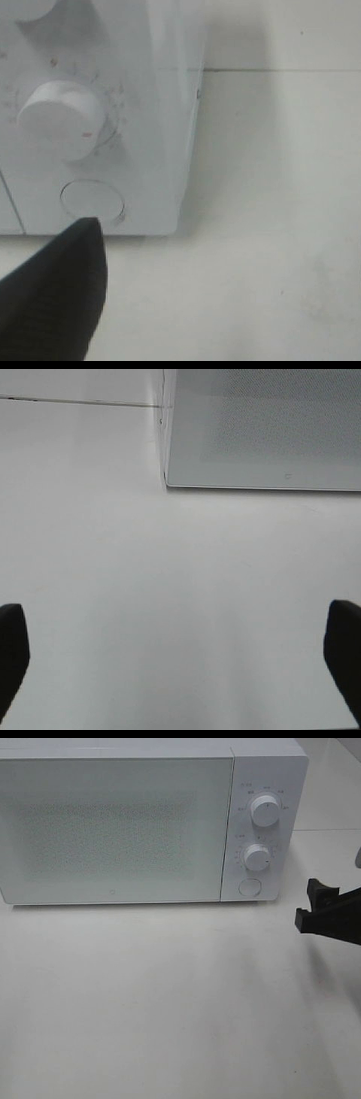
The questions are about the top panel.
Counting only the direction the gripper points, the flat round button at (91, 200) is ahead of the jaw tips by 13cm.
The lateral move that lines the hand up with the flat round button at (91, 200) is 7cm left.
